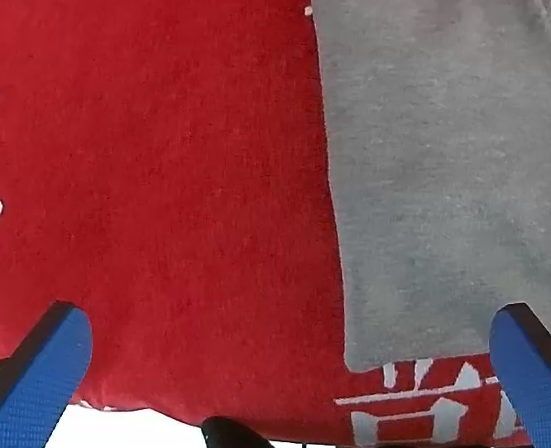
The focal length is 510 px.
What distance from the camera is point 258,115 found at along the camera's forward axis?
1.174ft

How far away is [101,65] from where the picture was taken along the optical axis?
37.7cm

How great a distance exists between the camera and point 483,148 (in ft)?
0.926

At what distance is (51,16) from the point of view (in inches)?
14.94

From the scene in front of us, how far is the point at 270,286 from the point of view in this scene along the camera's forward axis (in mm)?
356

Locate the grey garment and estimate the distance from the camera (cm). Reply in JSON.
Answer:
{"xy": [476, 137], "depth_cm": 28.2}

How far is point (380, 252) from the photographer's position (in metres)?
0.294

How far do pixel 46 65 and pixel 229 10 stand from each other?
0.160 m

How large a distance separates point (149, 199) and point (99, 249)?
0.057m

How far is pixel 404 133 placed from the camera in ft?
0.936

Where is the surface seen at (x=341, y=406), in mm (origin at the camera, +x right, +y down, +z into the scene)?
(48, 137, 364)

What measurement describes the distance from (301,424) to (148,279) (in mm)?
162

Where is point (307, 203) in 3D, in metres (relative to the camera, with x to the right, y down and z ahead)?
(0.022, -0.014, 0.349)

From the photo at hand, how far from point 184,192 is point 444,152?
18.5 cm

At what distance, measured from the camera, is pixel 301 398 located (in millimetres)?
367

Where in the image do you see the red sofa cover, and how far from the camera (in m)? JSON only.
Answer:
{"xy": [136, 112], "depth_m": 0.374}
